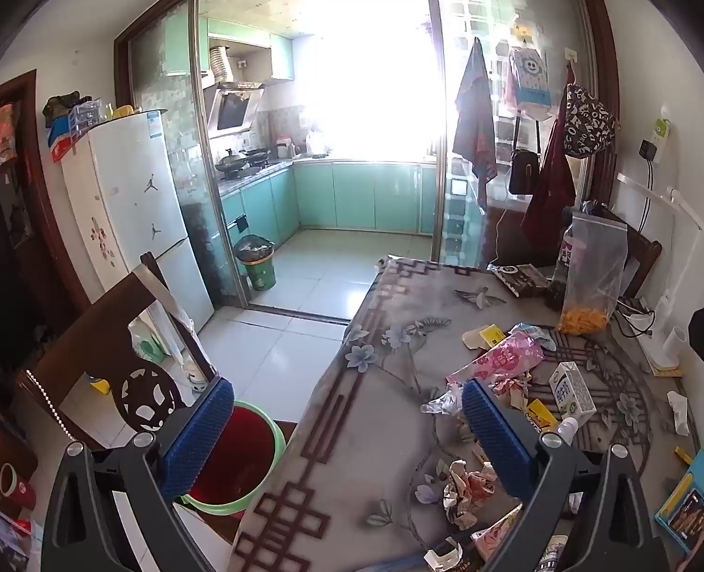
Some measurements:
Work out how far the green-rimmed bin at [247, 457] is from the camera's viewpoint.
I'd say 56.0 cm.
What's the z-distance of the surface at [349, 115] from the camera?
Approximately 269.1 cm.
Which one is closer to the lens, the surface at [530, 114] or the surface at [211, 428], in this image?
Looks like the surface at [211, 428].
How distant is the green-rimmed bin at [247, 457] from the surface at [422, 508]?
Just about 47.0 cm.
